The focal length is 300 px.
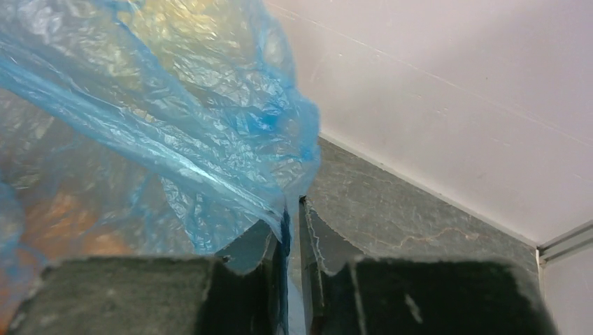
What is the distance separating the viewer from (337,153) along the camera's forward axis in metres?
0.707

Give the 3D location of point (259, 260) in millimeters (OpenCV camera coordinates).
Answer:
(-9, 23, 76)

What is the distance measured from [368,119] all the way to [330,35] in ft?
0.641

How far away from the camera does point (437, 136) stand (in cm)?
61.6

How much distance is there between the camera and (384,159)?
712mm

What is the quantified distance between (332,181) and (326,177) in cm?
1.4

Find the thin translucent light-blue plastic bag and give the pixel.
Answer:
[175, 105]

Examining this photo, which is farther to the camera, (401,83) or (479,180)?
(479,180)

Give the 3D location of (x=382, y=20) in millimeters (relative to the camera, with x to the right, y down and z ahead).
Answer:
(154, -261, 529)

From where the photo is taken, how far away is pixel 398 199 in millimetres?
655

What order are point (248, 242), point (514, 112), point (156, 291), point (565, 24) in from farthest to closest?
point (514, 112) > point (565, 24) > point (248, 242) > point (156, 291)

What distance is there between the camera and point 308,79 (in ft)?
2.231

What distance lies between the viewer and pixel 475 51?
491 millimetres

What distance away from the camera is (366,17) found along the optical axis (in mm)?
538

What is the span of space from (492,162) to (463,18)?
11.24 inches

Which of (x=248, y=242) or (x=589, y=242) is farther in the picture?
(x=589, y=242)

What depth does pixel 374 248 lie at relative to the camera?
572mm

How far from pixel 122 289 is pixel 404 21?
23.09 inches
